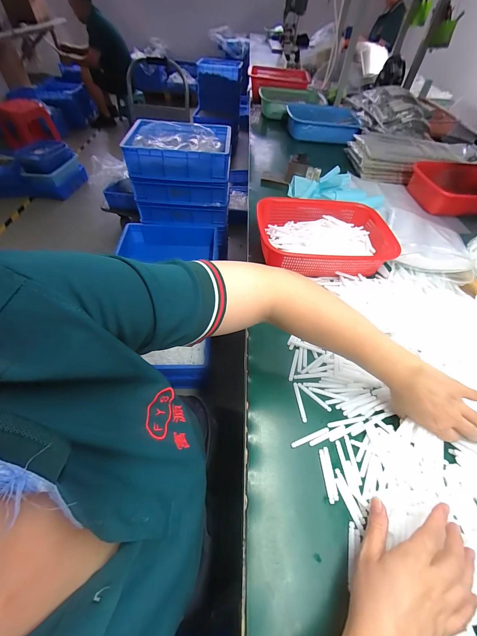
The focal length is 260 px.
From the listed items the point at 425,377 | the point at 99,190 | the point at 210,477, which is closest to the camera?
the point at 425,377

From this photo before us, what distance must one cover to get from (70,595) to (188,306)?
0.664 feet

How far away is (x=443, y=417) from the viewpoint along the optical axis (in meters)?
0.33

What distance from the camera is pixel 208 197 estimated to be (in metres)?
1.10

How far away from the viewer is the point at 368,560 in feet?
0.84

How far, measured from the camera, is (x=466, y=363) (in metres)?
0.43

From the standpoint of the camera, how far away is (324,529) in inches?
11.86

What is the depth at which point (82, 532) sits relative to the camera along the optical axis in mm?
171

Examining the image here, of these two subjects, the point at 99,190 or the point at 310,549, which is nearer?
the point at 310,549

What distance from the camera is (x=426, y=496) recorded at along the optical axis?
0.32 metres

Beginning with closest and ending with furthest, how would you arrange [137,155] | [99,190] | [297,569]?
[297,569] → [137,155] → [99,190]

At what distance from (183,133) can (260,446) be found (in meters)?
1.25

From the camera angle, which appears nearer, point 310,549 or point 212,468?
point 310,549

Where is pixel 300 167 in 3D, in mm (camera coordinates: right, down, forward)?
(179, -433, 752)

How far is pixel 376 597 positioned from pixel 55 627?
25.0cm

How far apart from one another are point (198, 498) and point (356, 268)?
0.49 metres

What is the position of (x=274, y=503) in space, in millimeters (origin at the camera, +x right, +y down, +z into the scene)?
(43, 223, 313)

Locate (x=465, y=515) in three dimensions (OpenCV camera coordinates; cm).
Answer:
(27.0, 23.5, 31.0)

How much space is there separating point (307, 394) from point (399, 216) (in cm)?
56.9

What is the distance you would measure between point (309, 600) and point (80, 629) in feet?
0.74

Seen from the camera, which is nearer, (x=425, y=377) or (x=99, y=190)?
(x=425, y=377)

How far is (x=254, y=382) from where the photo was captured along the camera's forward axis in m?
0.40

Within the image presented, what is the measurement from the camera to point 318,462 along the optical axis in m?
0.34
